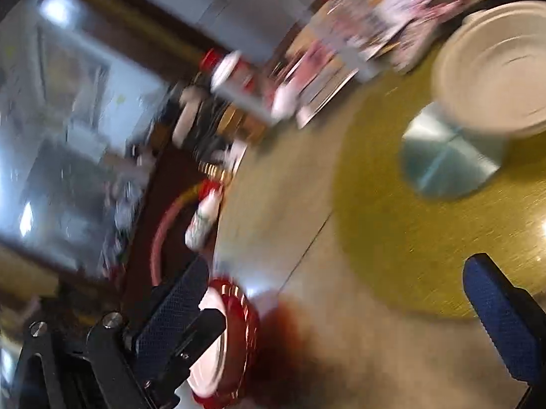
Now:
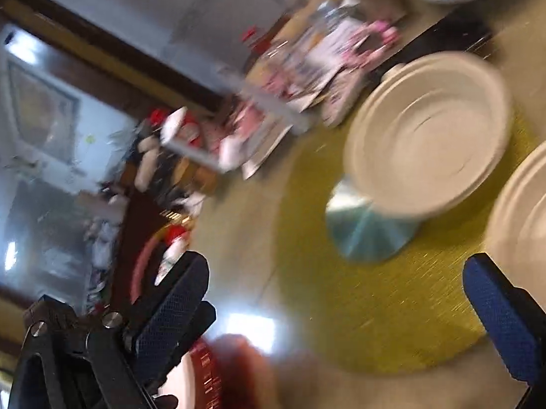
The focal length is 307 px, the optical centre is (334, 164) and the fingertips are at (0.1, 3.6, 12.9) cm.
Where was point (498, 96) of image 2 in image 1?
out of view
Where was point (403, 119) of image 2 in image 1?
[485, 59]
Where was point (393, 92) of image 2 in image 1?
[479, 31]
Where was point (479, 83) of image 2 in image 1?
out of view
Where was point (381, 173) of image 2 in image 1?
[467, 103]
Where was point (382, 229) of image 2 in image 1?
[463, 162]
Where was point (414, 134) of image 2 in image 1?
[495, 75]
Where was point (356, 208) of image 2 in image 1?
[436, 142]
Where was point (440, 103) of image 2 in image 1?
[520, 48]
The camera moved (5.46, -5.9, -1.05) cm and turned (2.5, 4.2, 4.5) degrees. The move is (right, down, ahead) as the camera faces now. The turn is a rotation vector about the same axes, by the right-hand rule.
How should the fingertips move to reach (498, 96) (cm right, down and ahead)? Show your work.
In image 1: out of view, so can't triangulate
Estimated depth: about 19.0 cm
Right of the camera: about 11.6 cm
Down from the camera: about -4.7 cm
Offset = (right, down, depth) - fingertips = (11.6, -4.7, 19.0) - (0.1, 3.6, 12.9) = (11.5, -8.3, 6.1) cm
Is that point where the fingertips would close? no
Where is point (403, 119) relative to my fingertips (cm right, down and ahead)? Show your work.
In image 1: (485, 59)
Lens distortion: too large to triangulate
Estimated depth: about 29.7 cm
Right of the camera = (x - centre x) * depth / focal length = (403 - 334) * 29.7 / 307 = 6.7 cm
Down from the camera = (y - centre y) * depth / focal length = (119 - 164) * 29.7 / 307 = -4.4 cm
Offset = (right, down, depth) - fingertips = (6.7, -4.4, 29.7) - (0.1, 3.6, 12.9) = (6.6, -8.0, 16.8) cm
Is that point where the fingertips would close? no
